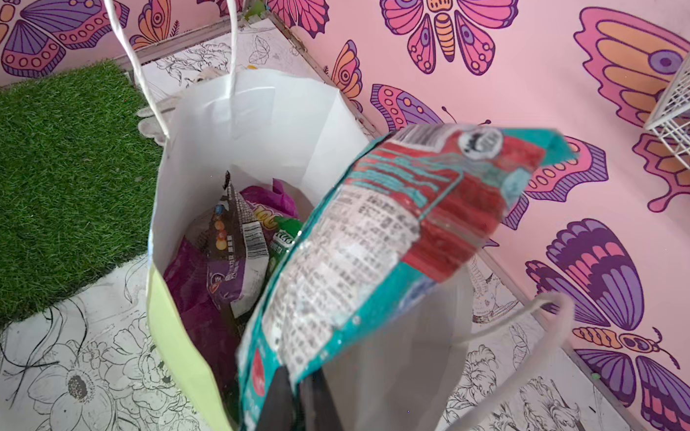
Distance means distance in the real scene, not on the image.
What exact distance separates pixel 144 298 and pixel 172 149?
0.26 m

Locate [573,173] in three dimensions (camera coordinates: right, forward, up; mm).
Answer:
(282, 466, 52)

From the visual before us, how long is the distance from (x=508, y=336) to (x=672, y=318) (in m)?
0.18

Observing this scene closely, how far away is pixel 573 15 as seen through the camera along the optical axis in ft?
1.25

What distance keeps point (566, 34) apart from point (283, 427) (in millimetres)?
465

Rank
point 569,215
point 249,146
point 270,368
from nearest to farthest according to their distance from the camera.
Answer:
1. point 270,368
2. point 249,146
3. point 569,215

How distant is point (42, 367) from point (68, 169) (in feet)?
0.69

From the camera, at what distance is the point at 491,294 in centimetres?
56.3

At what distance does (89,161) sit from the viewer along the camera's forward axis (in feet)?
1.23

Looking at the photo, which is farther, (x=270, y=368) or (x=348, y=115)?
(x=348, y=115)

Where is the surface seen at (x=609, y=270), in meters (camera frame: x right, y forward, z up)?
(0.345, 0.506, -0.066)

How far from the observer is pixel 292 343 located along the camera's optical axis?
86 millimetres

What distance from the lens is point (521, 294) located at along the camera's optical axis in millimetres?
602

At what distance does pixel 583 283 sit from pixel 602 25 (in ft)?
1.08

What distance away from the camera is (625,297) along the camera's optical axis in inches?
20.23

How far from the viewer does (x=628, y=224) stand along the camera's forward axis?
0.46 metres

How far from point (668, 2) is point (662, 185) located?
0.583ft

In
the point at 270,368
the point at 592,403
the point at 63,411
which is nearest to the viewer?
the point at 270,368

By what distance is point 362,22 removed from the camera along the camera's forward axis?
528 millimetres

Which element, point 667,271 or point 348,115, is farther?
point 667,271

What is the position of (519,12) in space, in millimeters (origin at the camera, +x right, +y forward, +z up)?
(196, 404, 221)

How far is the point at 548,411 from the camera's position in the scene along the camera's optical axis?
52.6 centimetres
